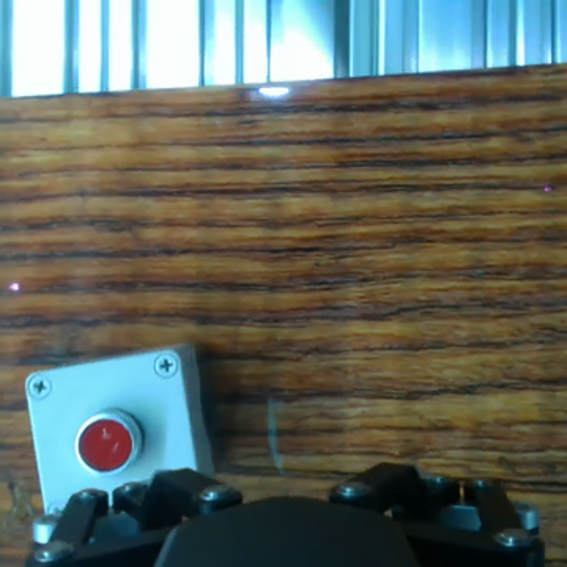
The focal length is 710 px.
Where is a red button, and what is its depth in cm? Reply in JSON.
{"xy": [106, 440], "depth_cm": 30.9}
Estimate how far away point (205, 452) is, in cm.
34.3
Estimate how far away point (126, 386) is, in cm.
32.3
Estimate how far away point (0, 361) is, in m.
0.405
